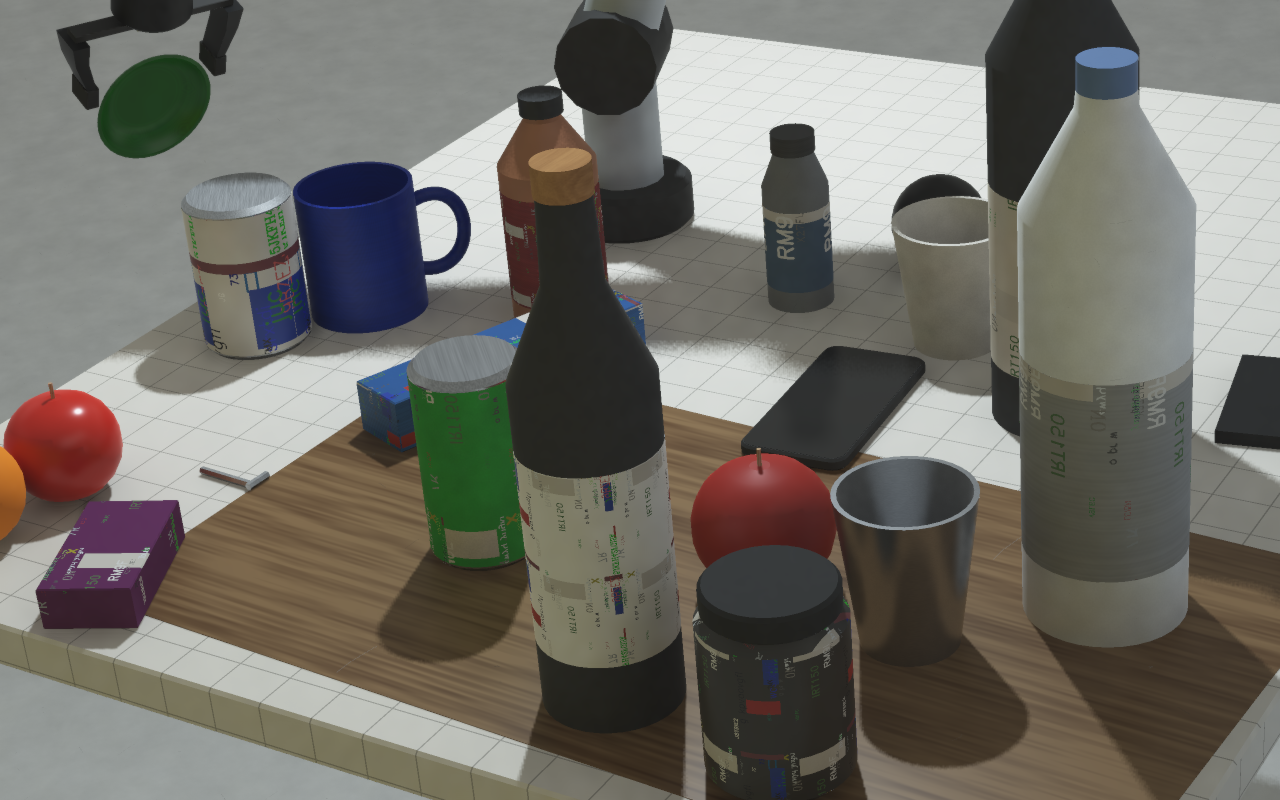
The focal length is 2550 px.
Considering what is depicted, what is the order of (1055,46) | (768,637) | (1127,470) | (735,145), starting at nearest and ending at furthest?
(768,637), (1127,470), (1055,46), (735,145)

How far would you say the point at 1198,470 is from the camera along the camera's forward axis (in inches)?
58.87

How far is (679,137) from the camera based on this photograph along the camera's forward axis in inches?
79.89

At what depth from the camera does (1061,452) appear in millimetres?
1295

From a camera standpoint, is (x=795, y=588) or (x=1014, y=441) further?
(x=1014, y=441)

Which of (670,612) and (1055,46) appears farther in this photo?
(1055,46)

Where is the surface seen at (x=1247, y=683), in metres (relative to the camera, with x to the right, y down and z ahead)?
(0.310, 0.144, 1.299)

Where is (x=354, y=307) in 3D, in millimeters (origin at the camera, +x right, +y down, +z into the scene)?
(-195, -63, 1746)

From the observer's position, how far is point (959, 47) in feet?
14.55

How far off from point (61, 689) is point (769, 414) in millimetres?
1490

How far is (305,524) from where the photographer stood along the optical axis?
152.4 cm

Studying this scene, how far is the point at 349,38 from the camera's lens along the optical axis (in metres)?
4.74

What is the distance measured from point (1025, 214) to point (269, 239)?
0.61 metres

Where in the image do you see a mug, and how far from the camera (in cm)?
(369, 245), 172.6 cm

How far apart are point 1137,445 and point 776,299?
1.586 feet

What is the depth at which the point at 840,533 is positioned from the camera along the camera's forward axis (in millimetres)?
1318

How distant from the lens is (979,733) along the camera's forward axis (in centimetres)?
128.0

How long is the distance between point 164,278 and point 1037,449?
269.1cm

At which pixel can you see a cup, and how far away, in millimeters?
(907,563), 1298 millimeters
